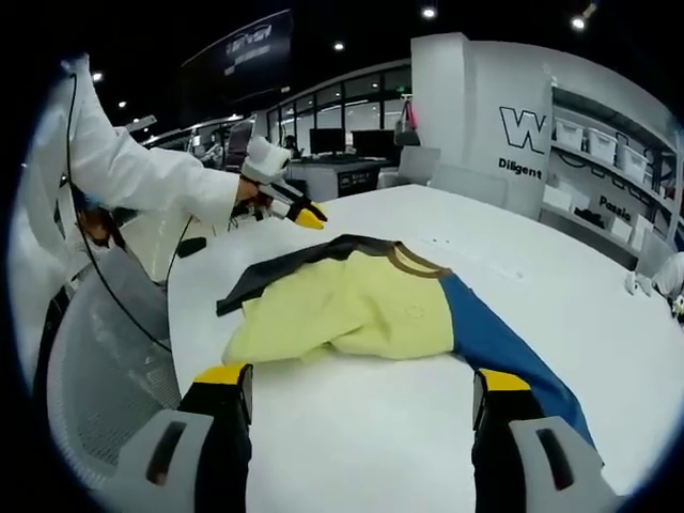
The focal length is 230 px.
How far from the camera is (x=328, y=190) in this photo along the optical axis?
7.679ft

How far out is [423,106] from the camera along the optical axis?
2.080m

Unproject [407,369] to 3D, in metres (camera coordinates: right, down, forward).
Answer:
(0.062, 0.120, 0.240)

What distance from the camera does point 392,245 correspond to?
47.5cm

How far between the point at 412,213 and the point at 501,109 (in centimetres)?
232.7

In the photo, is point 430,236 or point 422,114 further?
point 422,114

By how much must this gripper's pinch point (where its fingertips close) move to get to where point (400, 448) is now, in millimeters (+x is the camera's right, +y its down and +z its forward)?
(31, 115, 29)

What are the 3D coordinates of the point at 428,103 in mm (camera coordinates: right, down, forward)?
(852, -1900, 2019)

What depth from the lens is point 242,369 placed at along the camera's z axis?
3.59 inches

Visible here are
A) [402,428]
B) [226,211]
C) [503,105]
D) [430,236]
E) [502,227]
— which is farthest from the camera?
[503,105]

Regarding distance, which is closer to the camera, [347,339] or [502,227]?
[347,339]

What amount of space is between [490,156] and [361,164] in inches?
59.03

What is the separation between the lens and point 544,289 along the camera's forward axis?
348mm

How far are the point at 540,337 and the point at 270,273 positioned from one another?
0.474 metres

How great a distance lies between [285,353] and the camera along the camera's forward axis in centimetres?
21.8

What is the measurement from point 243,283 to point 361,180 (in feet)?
7.434

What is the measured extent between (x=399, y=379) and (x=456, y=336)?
0.328ft

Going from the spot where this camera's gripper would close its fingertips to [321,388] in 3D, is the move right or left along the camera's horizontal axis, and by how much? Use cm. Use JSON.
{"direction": "left", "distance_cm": 4.8}

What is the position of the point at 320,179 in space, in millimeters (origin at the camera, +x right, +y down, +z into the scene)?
(-385, -971, 2359)

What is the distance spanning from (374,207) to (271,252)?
1.360 feet

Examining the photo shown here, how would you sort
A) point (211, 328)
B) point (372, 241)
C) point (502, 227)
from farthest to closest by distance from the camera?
point (502, 227) > point (372, 241) > point (211, 328)

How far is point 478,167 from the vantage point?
217.5 cm

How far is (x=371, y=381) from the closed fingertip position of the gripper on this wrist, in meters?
0.125

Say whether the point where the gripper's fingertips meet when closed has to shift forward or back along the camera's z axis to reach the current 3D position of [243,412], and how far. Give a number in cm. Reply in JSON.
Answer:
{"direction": "back", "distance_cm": 5.7}

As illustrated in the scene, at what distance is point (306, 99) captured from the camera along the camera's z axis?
4283 millimetres

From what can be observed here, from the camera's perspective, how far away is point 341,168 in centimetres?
217.6
